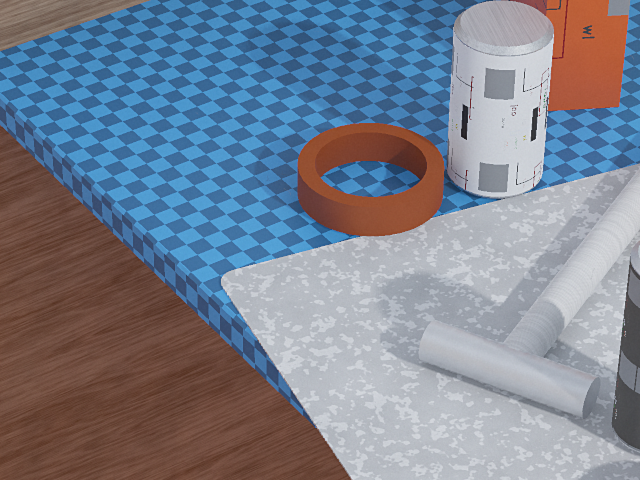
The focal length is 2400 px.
> Please determine how far apart the hammer at (543, 323) and the can at (499, 98) are.
(1) 0.09 meters
(2) 0.05 meters
(3) 0.03 meters
(4) 0.17 meters
4
> What distance is the can at (499, 98) from the camera at?
(1) 1.58 meters
(2) 3.10 meters
1
> Could you tell me how far apart point (219, 95) and point (451, 176) really are?
(1) 0.38 meters
(2) 0.20 meters
2
> How far would I have to move to get from point (323, 195) to point (119, 471) in a straight line?
(1) 0.58 meters
(2) 0.99 meters
1
> Distance between point (555, 57) and point (422, 194) please
(1) 0.17 meters
(2) 0.08 meters
(3) 0.36 meters
(4) 0.04 meters
1
